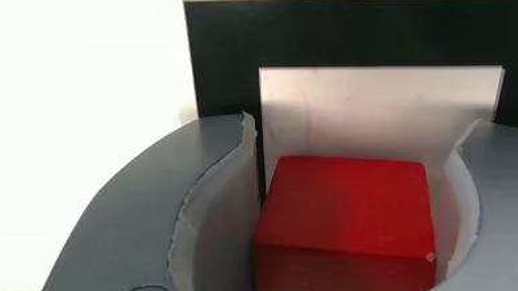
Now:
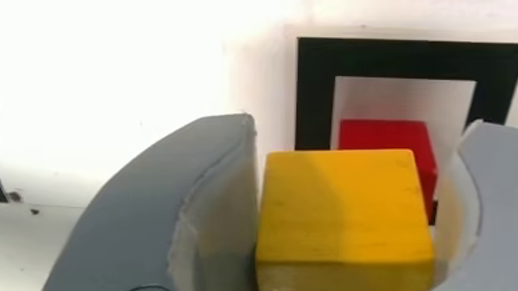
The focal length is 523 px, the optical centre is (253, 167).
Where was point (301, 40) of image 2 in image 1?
[189, 6]
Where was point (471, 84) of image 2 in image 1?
[497, 71]
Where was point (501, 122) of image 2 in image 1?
out of view
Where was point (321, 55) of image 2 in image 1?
[228, 32]
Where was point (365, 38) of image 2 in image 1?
out of view
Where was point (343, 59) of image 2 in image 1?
[268, 37]
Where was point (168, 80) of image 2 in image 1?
out of view
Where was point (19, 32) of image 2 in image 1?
out of view
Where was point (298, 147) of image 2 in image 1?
hidden
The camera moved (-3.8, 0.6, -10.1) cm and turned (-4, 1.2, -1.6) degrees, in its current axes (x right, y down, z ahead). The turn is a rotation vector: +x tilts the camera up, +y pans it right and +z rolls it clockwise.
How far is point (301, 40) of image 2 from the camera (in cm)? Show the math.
Same point in image 1: (189, 6)
Lens distortion: small
Corrected for the turn = (189, 6) rotated by (4, -1.2, 1.6) degrees = (181, -37)
Parallax in x = 181 − 301 = -120 px
Pixels from centre = 181 − 253 = -72 px
Depth = (focal length × move right − pixels from centre × move ahead) / parallax = (523 × (-3.8) − (-72) × (-10.1)) / (-120) = (-1987.4 − 727.2) / (-120) = -2714.6 / (-120) = 22.6 cm
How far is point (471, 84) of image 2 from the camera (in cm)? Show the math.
Same point in image 1: (497, 71)
Lens distortion: small
Corrected for the turn = (497, 71) rotated by (4, -1.2, 1.6) degrees = (490, 41)
Parallax in y = 41 − 84 = -43 px
Pixels from centre = 41 − 167 = -126 px
Depth = (focal length × move down − pixels from centre × move ahead) / parallax = (523 × 0.6 − (-126) × (-10.1)) / (-43) = (313.8 − 1272.6) / (-43) = -958.8 / (-43) = 22.3 cm
